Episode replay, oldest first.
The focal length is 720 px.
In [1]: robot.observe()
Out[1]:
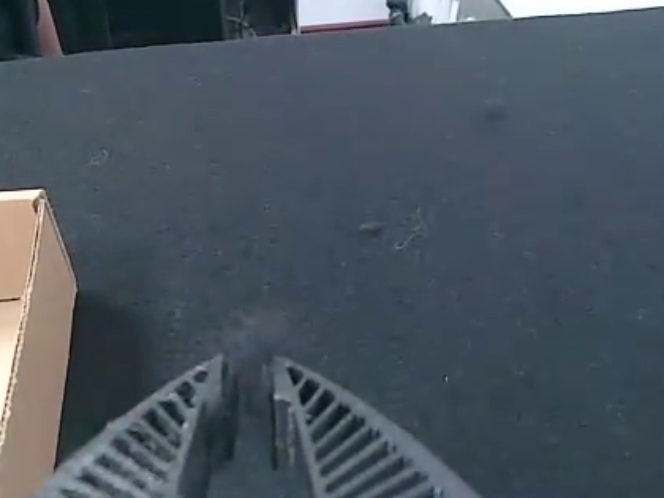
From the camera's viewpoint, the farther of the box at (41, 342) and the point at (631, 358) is the point at (631, 358).
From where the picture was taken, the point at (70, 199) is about 12.4 in away.
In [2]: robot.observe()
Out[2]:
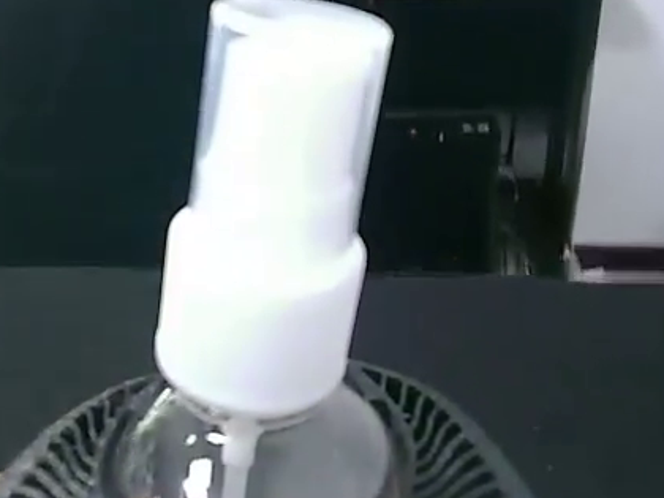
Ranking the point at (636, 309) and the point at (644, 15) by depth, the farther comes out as the point at (644, 15).
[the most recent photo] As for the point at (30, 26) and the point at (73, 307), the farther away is the point at (30, 26).
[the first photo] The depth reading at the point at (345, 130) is 13.6 in.
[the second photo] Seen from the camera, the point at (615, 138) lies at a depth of 58.0 in.
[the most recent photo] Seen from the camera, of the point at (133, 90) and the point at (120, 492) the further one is the point at (133, 90).
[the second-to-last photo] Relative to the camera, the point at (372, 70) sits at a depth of 14.9 in.
